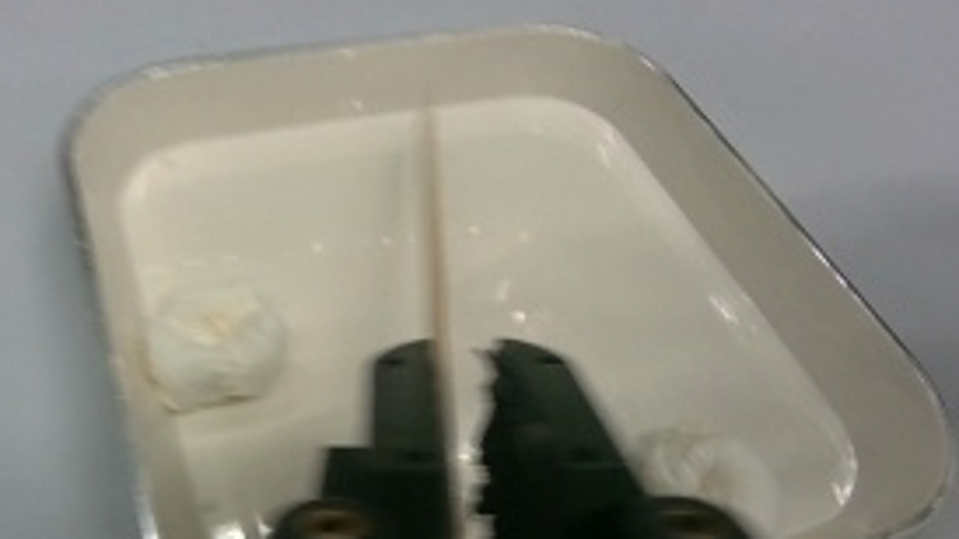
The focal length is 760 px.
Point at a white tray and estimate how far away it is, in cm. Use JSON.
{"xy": [631, 257], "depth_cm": 18.5}
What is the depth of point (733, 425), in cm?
16.1
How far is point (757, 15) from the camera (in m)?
0.26
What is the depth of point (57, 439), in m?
0.14
